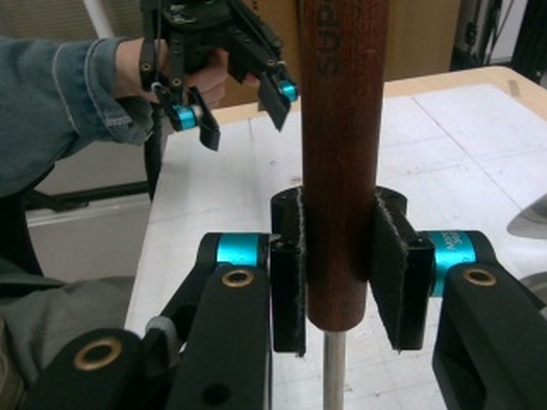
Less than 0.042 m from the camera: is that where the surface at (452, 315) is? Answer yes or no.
no

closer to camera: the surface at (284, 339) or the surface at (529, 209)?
The surface at (284, 339) is closer.

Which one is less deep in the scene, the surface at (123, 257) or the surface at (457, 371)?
Going with the surface at (457, 371).

